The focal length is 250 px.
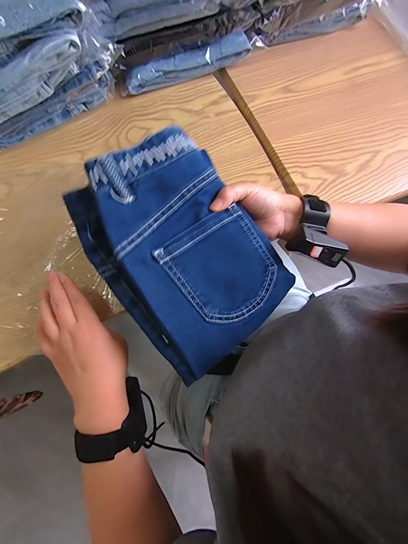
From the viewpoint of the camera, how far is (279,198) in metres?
0.31

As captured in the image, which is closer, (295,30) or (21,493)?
(295,30)

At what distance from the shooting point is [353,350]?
0.666 feet

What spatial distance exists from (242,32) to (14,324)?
61.5 centimetres

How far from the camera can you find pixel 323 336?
0.776ft

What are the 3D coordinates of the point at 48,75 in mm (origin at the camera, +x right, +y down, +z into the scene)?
(-220, -278, 353)

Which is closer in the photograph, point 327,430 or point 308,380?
point 327,430

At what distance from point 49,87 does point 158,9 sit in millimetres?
204

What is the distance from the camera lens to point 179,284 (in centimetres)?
26.9

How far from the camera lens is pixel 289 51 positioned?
19.85 inches

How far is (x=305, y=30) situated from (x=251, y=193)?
18.28 inches

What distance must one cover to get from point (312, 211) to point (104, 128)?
0.39 metres

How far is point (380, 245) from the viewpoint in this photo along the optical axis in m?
0.32

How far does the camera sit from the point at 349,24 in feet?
1.70

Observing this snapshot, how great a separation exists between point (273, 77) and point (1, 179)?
52.6 centimetres

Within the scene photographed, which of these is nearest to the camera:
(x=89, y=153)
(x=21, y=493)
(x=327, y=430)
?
(x=327, y=430)

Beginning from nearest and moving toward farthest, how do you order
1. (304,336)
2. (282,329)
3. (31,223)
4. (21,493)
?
1. (304,336)
2. (282,329)
3. (31,223)
4. (21,493)

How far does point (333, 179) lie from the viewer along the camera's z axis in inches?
16.00

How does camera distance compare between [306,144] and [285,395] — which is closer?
[285,395]

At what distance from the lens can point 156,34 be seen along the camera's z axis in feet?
1.34

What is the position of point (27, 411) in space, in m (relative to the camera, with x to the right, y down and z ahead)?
(-0.691, 0.546, 0.974)

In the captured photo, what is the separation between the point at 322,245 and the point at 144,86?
17.43 inches

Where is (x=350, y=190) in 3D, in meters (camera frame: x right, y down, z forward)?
(0.238, -0.132, 0.403)
